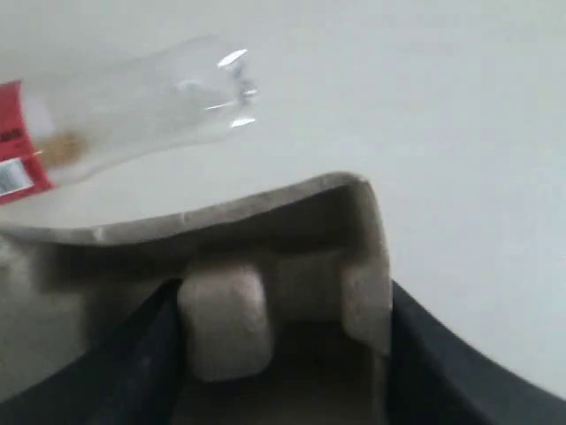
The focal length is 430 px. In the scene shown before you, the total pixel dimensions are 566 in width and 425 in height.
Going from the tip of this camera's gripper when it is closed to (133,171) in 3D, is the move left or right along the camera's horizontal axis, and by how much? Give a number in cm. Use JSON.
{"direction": "left", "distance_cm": 9.5}

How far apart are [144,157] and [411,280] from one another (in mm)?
196

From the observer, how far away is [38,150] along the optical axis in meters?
0.224

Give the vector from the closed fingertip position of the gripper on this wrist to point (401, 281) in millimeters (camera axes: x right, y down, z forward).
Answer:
(82, 27, 177)

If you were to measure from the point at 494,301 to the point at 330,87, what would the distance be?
0.188 meters

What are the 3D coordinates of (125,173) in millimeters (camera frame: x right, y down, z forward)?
(-100, -14, 280)

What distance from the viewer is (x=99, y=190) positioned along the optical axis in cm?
27.5

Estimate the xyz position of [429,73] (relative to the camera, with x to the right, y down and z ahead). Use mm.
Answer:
(109, -89, 322)

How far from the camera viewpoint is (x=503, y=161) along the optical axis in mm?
322

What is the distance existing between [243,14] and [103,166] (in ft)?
0.464

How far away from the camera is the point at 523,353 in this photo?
0.992 ft

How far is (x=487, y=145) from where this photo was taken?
32.2cm

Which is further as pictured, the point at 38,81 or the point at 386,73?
the point at 386,73

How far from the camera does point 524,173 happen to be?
32.4cm

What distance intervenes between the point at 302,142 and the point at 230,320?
21.5cm

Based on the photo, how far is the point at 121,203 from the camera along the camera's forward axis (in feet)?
0.907

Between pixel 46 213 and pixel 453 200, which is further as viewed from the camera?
pixel 453 200

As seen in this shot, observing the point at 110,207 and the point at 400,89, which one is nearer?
the point at 110,207

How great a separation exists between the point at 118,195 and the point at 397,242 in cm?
18.7

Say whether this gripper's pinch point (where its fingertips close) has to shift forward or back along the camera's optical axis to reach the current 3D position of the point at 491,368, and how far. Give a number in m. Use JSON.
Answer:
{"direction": "back", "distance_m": 0.047}

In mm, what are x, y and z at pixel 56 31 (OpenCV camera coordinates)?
(-147, -106, 287)

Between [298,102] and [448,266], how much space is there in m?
0.154

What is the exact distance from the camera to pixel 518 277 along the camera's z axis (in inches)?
12.24

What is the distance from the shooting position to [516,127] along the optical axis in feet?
1.075

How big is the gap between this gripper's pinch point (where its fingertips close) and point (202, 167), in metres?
0.182
